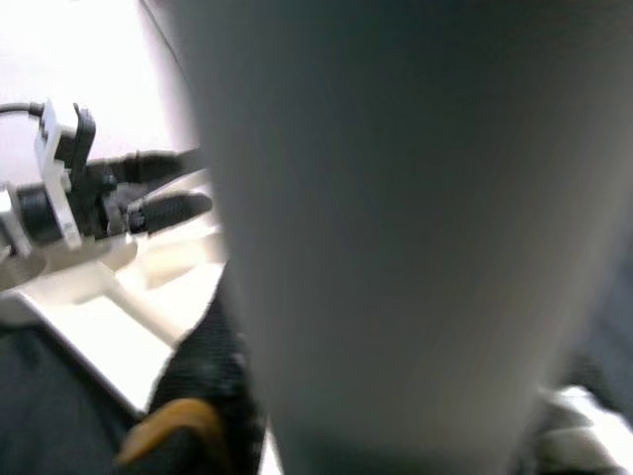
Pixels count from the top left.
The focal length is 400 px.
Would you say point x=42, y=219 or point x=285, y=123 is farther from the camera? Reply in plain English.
Point x=42, y=219 is further away.
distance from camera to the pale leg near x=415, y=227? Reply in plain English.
About 5.1 cm from the camera.
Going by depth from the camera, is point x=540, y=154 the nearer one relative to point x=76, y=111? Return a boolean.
true
